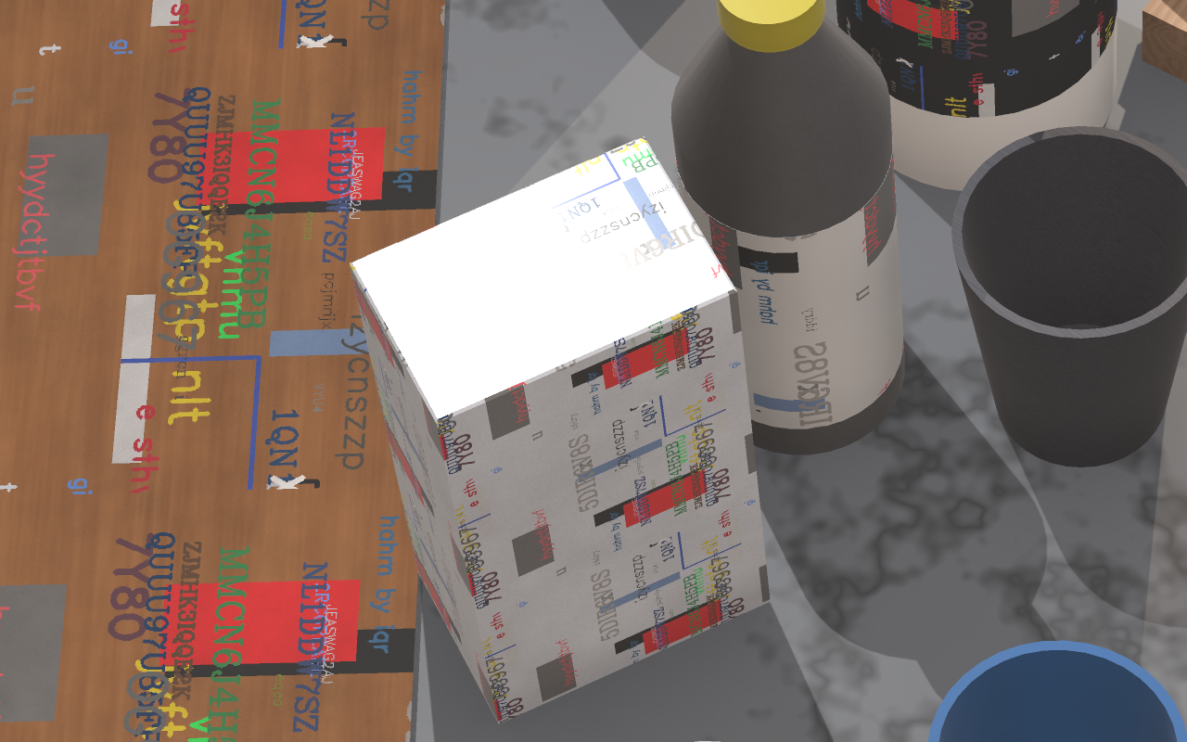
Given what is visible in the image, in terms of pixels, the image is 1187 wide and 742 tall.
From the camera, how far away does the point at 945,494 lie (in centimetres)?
148.3

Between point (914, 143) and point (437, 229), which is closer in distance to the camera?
point (437, 229)

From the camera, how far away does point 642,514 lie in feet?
4.578

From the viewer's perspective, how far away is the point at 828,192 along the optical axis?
138.3 cm

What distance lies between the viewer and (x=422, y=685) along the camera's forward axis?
146.2cm

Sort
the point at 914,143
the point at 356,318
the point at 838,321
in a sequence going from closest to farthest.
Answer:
1. the point at 838,321
2. the point at 914,143
3. the point at 356,318

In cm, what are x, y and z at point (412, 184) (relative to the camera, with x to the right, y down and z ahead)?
(-8.8, -9.0, 235.9)

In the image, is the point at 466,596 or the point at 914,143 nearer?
the point at 466,596

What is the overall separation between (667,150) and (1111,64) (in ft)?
0.473

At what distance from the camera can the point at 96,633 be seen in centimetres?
223.6

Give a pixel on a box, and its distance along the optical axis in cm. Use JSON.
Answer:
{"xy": [568, 426], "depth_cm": 134.2}

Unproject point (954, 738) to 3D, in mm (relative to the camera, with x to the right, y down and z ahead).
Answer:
(99, 101, 1341)

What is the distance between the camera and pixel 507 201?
1350 mm

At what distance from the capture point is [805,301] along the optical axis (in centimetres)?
142.5

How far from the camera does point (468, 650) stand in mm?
1446

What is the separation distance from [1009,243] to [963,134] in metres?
0.061

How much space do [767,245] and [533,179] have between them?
0.575ft

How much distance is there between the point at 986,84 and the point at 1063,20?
0.105ft

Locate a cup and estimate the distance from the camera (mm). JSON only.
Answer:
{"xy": [1077, 267], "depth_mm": 1488}
